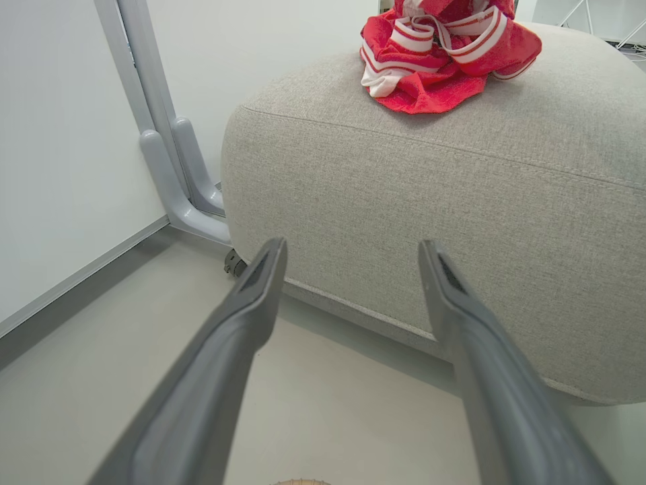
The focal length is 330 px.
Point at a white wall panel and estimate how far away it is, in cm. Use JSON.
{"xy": [13, 134], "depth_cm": 38.3}
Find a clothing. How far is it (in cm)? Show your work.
Position in the image: (447, 58)
Edge pixels: (361, 56), (536, 56)
Size in the image = 536 - 361 = 175 px
Physical size ~ 17.2 cm
Distance from the camera = focal length * physical size / size in the image = 330 * 17.2 / 175 = 32.4 cm
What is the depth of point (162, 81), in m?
0.55
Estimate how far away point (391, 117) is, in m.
0.32
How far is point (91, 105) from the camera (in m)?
0.46
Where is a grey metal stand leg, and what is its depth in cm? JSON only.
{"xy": [170, 169], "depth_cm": 58.8}
